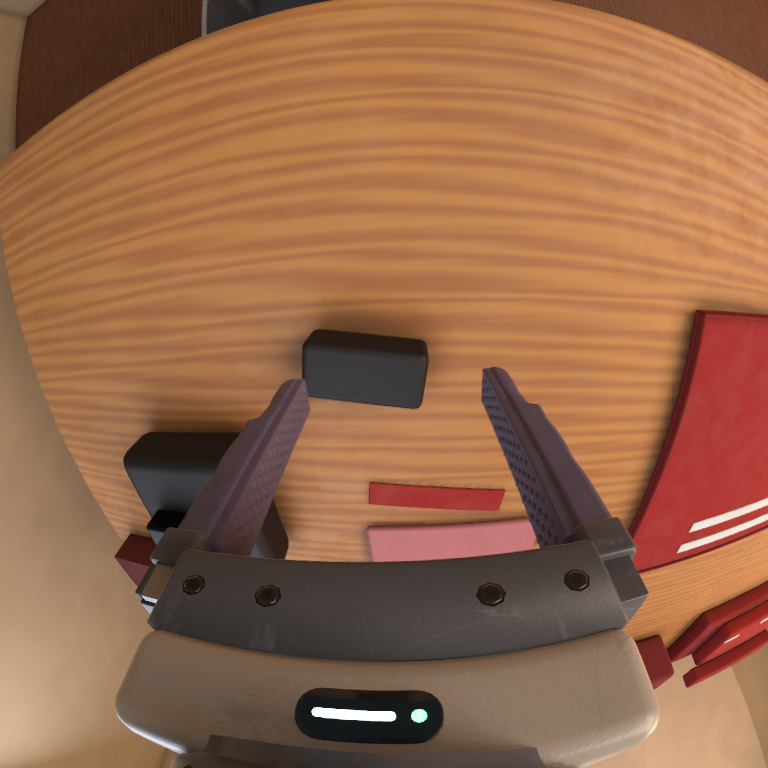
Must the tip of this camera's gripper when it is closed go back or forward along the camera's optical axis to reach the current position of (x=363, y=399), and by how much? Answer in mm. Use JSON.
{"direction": "forward", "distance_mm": 183}

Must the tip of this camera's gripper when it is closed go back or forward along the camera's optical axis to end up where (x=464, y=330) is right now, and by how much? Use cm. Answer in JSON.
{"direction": "forward", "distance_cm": 19.8}

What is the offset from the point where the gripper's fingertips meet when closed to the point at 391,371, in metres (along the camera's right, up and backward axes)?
(0.002, 0.014, -0.169)

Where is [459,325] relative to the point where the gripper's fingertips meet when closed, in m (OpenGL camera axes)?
(0.072, 0.062, -0.196)

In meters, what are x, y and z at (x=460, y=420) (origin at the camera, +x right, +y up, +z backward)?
(0.088, -0.042, -0.412)

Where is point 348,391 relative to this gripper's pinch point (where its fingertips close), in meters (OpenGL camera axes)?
(-0.038, -0.005, -0.180)

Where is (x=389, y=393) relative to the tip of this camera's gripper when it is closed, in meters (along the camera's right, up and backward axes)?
(0.001, -0.006, -0.179)

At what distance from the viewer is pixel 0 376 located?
94.2 centimetres

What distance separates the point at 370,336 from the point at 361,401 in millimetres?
65

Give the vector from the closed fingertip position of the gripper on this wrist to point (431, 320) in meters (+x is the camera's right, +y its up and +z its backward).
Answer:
(0.043, 0.067, -0.196)

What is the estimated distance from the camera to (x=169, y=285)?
361 millimetres

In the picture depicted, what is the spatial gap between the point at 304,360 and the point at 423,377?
112mm

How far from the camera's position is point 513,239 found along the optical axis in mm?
322

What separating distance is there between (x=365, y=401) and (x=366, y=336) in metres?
0.064

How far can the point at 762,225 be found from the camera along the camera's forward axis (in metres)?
0.262

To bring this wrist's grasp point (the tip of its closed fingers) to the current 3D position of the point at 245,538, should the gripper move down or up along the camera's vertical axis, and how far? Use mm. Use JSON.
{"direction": "down", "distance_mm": 40}

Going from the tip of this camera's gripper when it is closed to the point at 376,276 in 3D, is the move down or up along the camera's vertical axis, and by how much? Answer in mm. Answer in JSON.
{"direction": "up", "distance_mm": 108}

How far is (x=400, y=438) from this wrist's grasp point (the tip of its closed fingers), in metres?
0.268

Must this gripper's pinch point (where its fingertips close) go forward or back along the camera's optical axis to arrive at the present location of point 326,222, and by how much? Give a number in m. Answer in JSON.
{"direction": "forward", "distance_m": 0.159}

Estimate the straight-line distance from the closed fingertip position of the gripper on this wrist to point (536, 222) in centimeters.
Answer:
25.8
